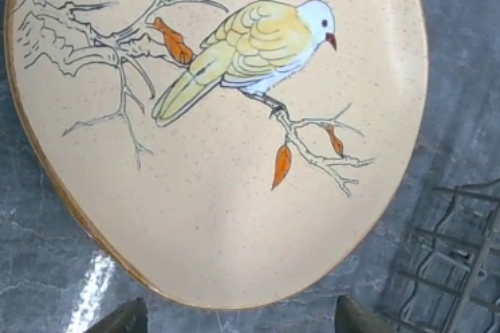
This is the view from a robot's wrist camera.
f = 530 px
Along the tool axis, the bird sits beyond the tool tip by 0.141m.
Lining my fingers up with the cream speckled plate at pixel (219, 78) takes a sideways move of 0.010m left.
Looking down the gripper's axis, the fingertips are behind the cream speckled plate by 0.120m.
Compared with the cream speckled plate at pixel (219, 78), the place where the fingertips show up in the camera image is lower.
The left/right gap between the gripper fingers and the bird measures 0.011m right.
